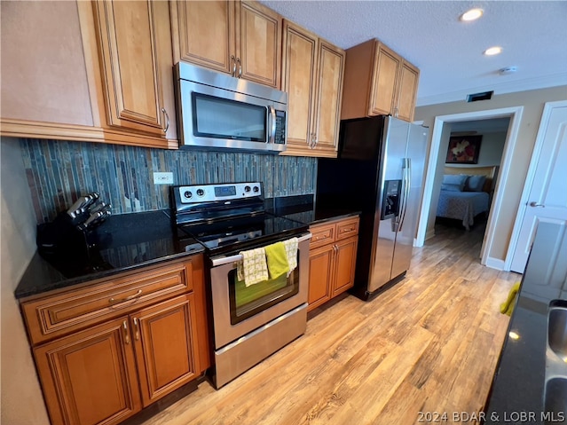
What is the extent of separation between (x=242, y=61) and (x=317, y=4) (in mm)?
603

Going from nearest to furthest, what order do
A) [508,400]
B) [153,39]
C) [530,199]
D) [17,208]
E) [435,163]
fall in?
1. [508,400]
2. [17,208]
3. [153,39]
4. [530,199]
5. [435,163]

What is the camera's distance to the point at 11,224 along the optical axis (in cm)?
86

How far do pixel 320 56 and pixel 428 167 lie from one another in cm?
257

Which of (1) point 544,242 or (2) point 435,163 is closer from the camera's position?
(1) point 544,242

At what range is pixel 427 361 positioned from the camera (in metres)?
1.63

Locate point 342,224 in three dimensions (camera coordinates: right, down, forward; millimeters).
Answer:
(520, 101, 2021)

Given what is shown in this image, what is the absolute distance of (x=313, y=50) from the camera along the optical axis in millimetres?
1840

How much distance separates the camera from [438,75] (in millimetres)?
2612

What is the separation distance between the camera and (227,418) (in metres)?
1.25

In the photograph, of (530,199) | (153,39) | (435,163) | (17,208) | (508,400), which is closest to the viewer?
(508,400)

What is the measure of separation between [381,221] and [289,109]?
1.28 meters

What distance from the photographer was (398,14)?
1.55 m

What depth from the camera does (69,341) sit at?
3.00 ft

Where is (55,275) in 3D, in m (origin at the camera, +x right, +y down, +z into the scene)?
(-0.87, 0.24, 0.88)

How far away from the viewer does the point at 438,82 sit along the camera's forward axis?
281 cm

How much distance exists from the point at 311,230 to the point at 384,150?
0.93m

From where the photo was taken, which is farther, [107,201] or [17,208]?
[107,201]

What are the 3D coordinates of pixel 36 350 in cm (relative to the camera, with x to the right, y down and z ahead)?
(-92, 51, 86)

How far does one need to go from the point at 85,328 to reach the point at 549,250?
244 cm

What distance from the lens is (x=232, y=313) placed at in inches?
53.0

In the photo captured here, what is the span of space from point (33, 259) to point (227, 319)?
0.92m

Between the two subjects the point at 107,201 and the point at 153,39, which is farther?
the point at 107,201
